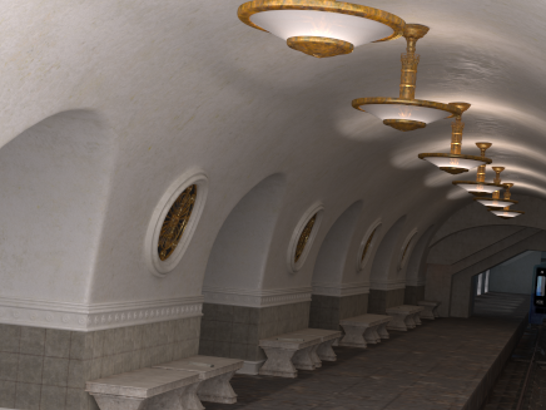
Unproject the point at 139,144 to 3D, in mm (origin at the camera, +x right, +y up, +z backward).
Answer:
(-1189, 534, -10151)

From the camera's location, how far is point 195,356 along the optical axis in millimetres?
13253

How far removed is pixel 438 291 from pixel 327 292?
46.6ft

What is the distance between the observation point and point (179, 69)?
374 inches

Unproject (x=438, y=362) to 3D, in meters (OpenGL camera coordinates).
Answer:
(3.01, -2.87, -19.95)

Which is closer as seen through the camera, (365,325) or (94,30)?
(94,30)

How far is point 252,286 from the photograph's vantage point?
16.2 metres

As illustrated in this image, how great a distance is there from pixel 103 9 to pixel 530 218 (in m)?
27.2

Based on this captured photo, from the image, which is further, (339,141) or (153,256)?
(339,141)

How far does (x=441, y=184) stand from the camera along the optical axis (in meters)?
25.9

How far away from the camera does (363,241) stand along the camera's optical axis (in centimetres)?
2296

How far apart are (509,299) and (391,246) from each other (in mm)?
31986

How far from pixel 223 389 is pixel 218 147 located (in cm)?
303

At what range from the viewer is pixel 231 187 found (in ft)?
43.4

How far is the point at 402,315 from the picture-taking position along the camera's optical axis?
27.7m

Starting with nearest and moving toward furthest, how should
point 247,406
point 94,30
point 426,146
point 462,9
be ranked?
point 94,30, point 462,9, point 247,406, point 426,146

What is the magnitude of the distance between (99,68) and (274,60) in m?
2.56

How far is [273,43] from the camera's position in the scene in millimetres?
10100

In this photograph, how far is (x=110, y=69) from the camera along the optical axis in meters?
8.61

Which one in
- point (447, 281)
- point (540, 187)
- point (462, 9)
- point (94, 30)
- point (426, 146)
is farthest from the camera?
point (447, 281)

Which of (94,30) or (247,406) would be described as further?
(247,406)

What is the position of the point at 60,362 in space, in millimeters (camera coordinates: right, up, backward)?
(-1952, -1460, -10390)

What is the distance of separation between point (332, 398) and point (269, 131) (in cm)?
368
